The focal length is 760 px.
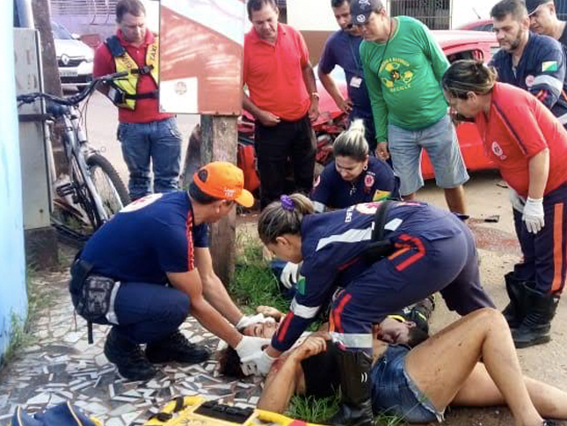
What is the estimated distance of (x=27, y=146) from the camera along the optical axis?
5280mm

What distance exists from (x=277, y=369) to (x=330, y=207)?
145 cm

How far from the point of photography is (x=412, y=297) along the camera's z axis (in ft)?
9.88

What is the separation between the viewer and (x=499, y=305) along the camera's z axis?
4.53 metres

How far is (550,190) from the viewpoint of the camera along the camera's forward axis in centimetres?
382

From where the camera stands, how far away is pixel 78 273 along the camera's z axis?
352cm

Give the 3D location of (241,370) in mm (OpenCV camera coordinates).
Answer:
(-200, 753, 3643)

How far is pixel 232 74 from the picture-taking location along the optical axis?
14.2ft

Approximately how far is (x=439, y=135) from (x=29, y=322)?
280 cm

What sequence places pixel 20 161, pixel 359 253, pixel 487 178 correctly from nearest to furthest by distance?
pixel 359 253, pixel 20 161, pixel 487 178

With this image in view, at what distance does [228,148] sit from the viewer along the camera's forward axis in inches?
173

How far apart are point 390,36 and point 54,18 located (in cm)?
1925

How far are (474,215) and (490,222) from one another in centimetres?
28

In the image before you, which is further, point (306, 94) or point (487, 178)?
point (487, 178)

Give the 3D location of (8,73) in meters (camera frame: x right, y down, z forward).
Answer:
(-1.50, -0.76, 4.34)

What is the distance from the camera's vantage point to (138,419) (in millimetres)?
3341

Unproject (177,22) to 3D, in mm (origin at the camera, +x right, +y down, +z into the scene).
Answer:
(-570, -1029, 4193)

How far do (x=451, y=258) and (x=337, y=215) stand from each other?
50 cm

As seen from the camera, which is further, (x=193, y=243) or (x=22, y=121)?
(x=22, y=121)

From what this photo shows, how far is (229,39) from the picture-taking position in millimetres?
4286

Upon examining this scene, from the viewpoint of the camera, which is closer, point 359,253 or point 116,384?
point 359,253

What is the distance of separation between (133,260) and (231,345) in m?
0.60

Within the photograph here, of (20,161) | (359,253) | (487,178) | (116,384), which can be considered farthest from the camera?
(487,178)
